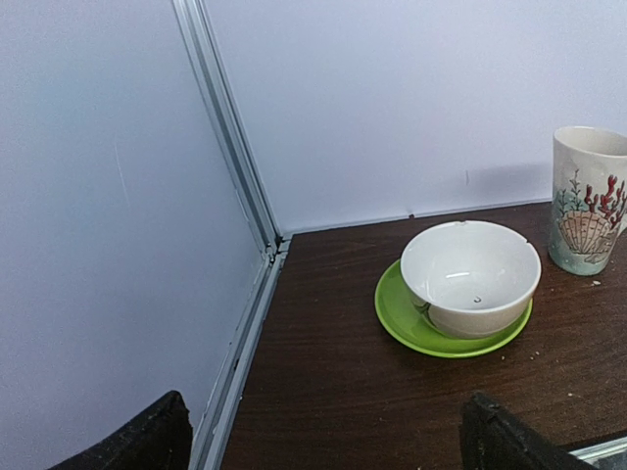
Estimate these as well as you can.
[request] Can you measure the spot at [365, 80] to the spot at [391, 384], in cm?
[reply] about 35.5 cm
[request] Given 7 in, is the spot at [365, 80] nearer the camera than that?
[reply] no
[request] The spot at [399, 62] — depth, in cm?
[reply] about 37.0 cm
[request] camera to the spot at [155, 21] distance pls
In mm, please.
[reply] about 282 mm
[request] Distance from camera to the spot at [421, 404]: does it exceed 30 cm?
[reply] no
